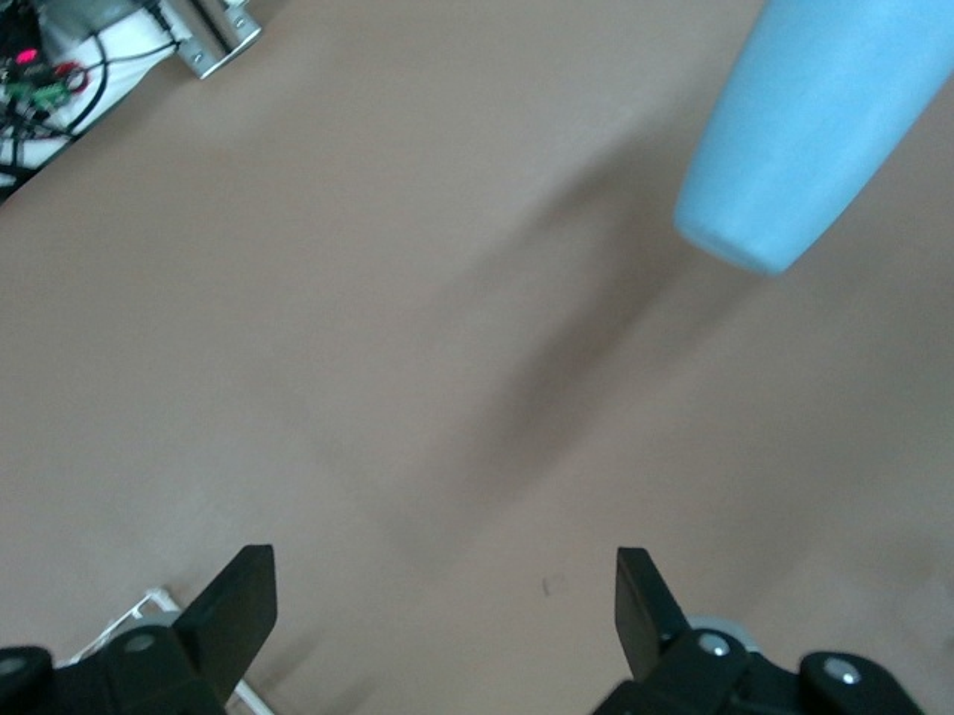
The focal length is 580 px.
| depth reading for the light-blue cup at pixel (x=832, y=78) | 24.5 centimetres |
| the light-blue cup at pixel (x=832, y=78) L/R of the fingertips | right |
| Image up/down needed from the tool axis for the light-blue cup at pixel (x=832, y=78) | up |
